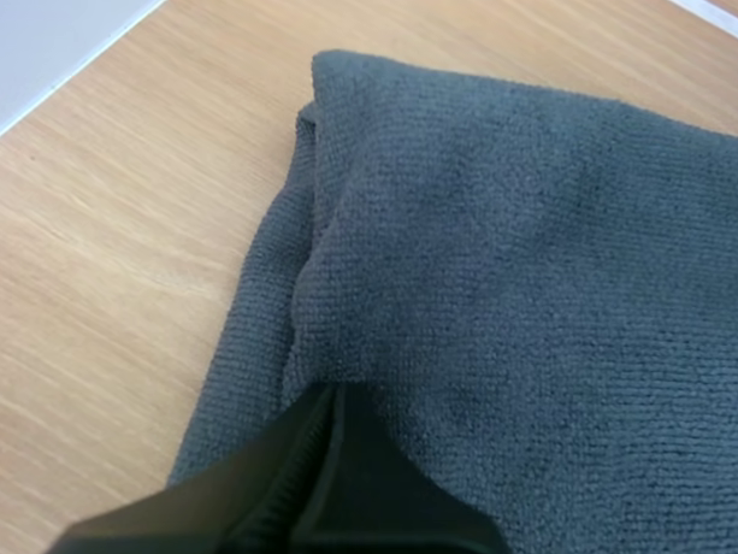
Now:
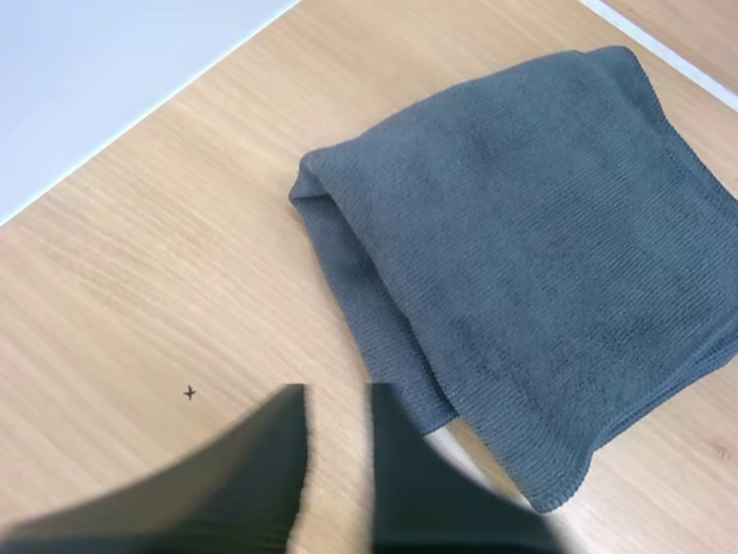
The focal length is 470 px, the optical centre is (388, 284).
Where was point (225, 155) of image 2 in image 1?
[47, 275]
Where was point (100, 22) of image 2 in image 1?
out of view
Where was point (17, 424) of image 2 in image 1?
out of view
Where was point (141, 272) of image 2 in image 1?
out of view
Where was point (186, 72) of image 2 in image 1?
out of view
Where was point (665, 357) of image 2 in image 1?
out of view
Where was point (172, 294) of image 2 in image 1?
out of view
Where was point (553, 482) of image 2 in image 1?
out of view
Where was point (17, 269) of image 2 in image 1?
out of view
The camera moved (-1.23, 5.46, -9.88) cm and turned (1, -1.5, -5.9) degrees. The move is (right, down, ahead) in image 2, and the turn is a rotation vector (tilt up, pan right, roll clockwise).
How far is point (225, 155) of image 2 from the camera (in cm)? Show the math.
In image 1: (47, 275)
Lens distortion: small
Without the rotation = (47, 275) rotated by (-1, 1.5, 5.9) degrees = (68, 250)
Disparity in x = 68 − 225 = -157 px
Pixels from centre = 68 − 388 = -320 px
Depth = (focal length × move right − pixels from centre × move ahead) / disparity = (470 × (-1.23) − (-320) × (-9.88)) / (-157) = (-578.1 − 3161.6) / (-157) = -3739.7 / (-157) = 23.8 cm
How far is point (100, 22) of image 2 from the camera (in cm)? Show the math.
In image 1: out of view, so can't triangulate
Depth by eye ≈ 24.7 cm
